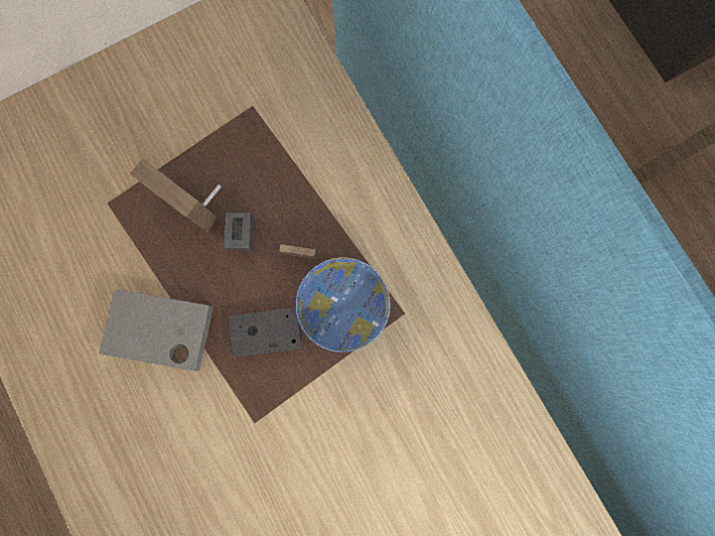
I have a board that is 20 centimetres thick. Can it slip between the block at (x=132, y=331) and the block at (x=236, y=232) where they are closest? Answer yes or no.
no
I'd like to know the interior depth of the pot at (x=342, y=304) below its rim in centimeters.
7
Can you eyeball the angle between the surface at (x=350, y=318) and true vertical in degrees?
90
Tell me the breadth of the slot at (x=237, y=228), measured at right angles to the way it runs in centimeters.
2
